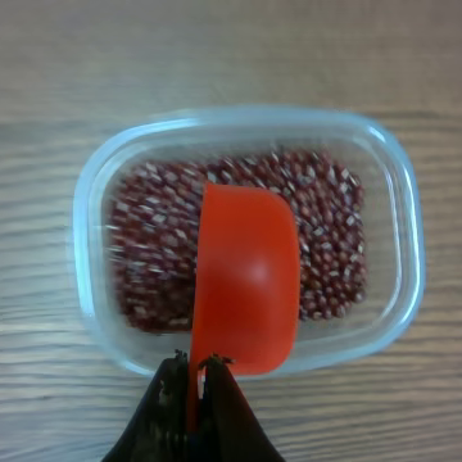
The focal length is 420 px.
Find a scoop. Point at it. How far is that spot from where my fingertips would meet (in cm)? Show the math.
Where the fingertips would meet: pixel (203, 382), depth ~ 9.5 cm
Scoop: pixel (243, 331), depth ~ 11.7 cm
Ahead = object depth - fingertip depth = 11.7 - 9.5 = 2.2 cm
Right of the fingertips ~ 1.1 cm
Down from the fingertips ~ -0.6 cm
Total distance = sqrt(ahead**2 + right**2 + down**2) = sqrt(2.2**2 + 1.1**2 + (-0.6)**2) = 2.5 cm
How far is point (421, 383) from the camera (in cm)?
26.9
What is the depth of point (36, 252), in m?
0.248
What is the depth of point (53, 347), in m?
0.246
